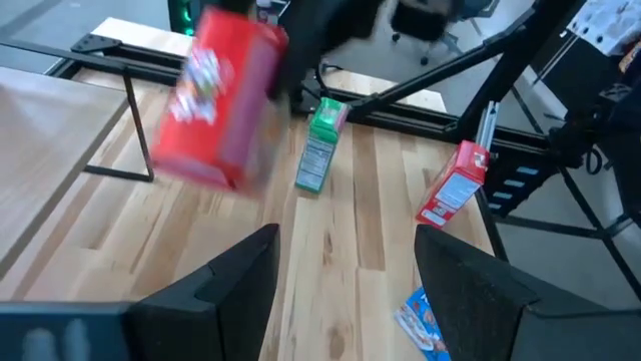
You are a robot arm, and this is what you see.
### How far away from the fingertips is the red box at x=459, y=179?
It's 36.9 centimetres.

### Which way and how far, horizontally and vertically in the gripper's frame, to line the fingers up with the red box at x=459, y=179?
It's 17.2 centimetres right and 8.9 centimetres down.

